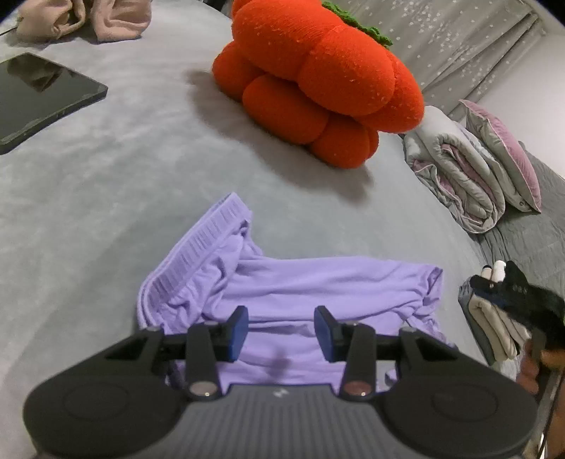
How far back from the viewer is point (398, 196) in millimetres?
604

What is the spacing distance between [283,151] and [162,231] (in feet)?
0.830

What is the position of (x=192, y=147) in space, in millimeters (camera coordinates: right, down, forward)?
(-101, -117, 274)

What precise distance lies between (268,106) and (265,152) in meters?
0.077

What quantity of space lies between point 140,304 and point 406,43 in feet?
8.308

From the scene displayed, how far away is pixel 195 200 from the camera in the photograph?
236 mm

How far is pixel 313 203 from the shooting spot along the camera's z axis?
34.9 centimetres

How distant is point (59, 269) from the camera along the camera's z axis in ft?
0.429

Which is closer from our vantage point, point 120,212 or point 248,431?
point 248,431

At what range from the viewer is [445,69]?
1562 mm

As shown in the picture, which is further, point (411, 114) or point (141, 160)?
point (411, 114)

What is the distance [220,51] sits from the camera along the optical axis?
551 mm

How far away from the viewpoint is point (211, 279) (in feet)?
0.590

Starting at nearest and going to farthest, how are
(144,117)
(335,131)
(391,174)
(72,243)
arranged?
(72,243) → (144,117) → (335,131) → (391,174)

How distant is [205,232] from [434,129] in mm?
1048

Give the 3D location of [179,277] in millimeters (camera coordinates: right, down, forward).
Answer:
(-70, 19, 170)

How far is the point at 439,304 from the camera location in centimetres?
42.0

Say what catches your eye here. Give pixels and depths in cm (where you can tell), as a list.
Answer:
- dark tablet [38, 95]
- lilac garment [317, 282]: 25.0 cm
- big orange pumpkin cushion [317, 77]: 27.2 cm
- grey bed [105, 197]: 18.0 cm
